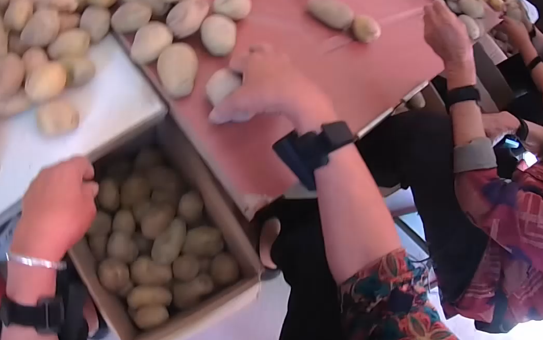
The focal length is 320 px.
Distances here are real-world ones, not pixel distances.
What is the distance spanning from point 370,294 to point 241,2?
451mm

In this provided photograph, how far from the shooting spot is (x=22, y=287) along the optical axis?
19.1cm

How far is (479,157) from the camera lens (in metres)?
0.419

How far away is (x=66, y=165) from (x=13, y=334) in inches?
6.83

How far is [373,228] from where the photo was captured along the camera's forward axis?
0.292m

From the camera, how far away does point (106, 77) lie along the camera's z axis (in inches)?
15.90

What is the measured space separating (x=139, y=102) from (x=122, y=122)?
0.124 feet

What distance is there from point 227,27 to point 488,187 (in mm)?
453

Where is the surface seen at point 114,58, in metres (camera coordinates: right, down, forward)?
(-0.230, -0.174, 0.420)

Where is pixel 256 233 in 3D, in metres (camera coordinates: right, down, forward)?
(-0.034, 0.148, 0.739)

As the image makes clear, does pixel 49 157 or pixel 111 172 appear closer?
pixel 49 157

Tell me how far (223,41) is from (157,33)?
0.094 metres

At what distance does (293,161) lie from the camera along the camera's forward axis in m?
0.360

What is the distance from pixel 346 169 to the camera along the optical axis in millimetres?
304

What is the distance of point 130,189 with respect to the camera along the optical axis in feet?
2.099

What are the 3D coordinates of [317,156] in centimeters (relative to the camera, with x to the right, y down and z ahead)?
(4.6, -1.3, 31.4)

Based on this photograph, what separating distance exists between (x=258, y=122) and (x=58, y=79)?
275 millimetres

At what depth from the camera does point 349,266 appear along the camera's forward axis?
11.60 inches

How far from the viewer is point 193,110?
0.431m
